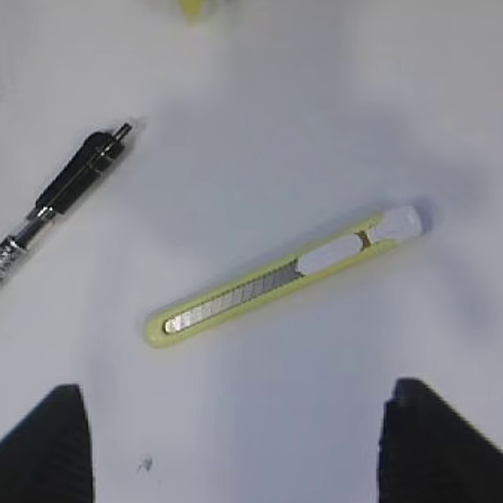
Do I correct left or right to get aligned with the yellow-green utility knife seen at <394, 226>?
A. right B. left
A. right
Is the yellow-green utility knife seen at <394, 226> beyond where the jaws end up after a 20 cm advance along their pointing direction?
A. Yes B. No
B. No
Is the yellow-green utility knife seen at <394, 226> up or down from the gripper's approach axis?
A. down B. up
A. down
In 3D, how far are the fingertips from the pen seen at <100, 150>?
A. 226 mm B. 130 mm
A. 226 mm
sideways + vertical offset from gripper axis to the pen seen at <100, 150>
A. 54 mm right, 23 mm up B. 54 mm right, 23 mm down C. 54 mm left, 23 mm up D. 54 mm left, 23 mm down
D. 54 mm left, 23 mm down
